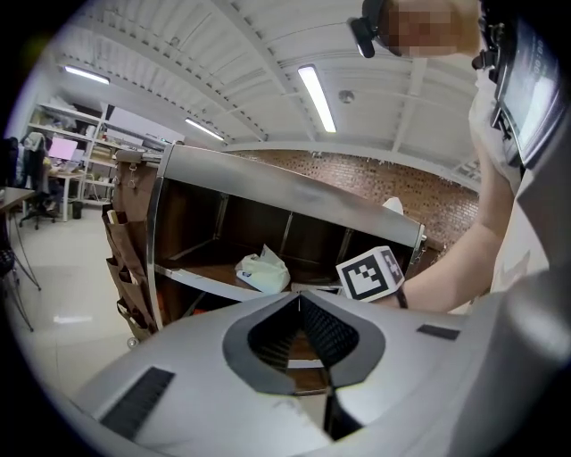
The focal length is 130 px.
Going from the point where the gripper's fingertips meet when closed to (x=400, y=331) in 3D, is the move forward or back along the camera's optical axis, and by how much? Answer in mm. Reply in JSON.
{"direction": "back", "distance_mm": 69}

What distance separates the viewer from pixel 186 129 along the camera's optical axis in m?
2.494

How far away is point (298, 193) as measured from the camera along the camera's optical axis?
0.268 m

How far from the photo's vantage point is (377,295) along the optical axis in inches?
6.01

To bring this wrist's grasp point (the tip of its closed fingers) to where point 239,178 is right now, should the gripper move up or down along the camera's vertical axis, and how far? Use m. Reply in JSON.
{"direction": "up", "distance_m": 0.147}

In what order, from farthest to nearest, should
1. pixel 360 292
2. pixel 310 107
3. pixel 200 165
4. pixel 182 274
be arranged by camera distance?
pixel 310 107 → pixel 182 274 → pixel 200 165 → pixel 360 292

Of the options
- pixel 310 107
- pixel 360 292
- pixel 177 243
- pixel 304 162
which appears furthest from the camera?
pixel 304 162

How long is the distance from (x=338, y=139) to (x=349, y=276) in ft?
9.727

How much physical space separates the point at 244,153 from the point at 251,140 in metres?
0.377

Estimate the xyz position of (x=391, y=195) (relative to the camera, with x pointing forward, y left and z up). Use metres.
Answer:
(2.004, -1.724, 0.515)

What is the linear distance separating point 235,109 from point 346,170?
2445 millimetres

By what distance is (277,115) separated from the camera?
2.181 metres

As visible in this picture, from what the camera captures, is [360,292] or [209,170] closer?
[360,292]

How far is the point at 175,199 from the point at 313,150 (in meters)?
2.780

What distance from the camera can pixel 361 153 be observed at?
2.205 meters

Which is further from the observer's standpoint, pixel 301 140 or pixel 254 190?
pixel 301 140

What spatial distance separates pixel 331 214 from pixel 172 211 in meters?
0.412

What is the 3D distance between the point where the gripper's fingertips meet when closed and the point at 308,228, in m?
0.609

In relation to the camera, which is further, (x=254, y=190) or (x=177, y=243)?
(x=177, y=243)

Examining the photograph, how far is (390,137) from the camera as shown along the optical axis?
1821mm

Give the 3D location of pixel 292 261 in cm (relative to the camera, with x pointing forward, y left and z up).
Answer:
(65.7, -0.3, -17.7)

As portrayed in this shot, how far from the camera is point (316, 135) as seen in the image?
2.487m

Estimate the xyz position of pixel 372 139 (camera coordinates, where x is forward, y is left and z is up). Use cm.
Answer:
(210.4, -154.9, 165.2)

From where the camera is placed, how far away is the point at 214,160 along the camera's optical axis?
0.239 metres

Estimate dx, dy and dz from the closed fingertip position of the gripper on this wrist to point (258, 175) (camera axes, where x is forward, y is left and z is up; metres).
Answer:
(0.144, 0.074, 0.153)

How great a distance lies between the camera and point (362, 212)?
11.34 inches

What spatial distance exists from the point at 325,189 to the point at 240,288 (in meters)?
0.322
